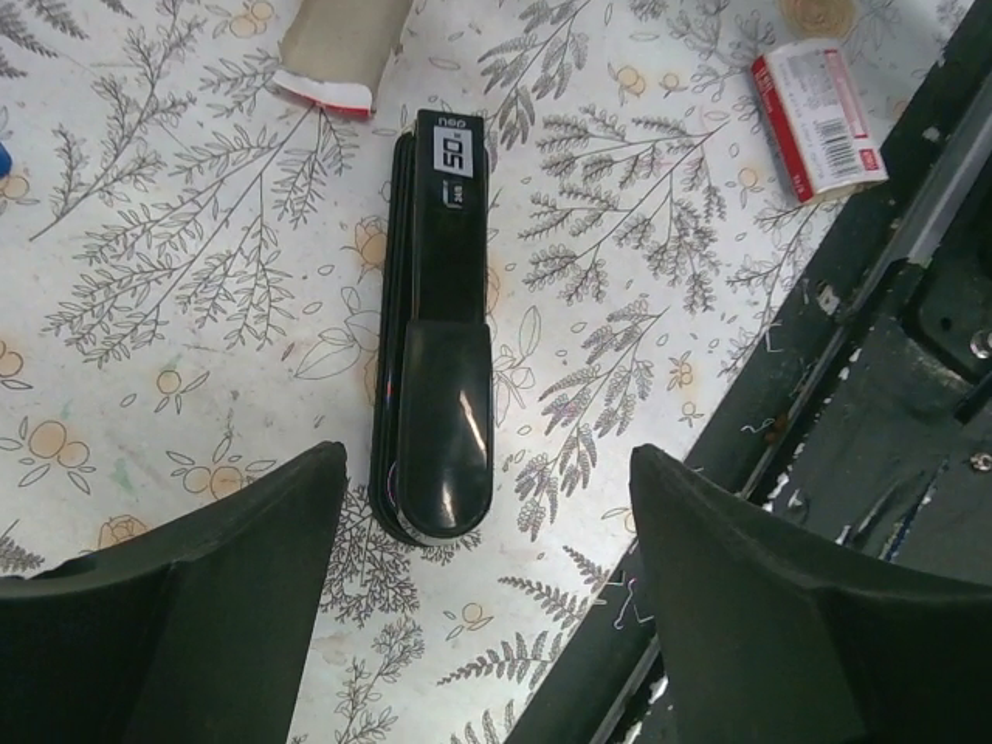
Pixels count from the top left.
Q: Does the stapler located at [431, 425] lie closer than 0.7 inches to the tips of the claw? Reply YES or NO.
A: NO
